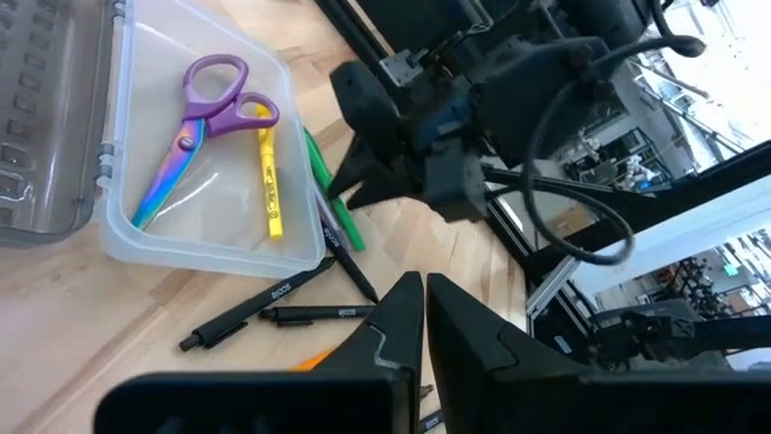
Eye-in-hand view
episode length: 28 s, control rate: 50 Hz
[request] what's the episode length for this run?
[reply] The episode length is 28 s.
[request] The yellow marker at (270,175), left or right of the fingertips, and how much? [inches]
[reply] Left by 4.2 inches
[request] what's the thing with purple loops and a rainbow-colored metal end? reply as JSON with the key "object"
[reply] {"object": "scissors"}
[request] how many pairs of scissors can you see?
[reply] There is one pair of scissors.
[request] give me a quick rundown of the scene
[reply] A wrist or gripper camera is looking at a light wooden tabletop with an open clear plastic box and several pens or markers lying beside it. Another black gripper reaches in from the upper right, and a bright workspace with more equipment shows in the background.
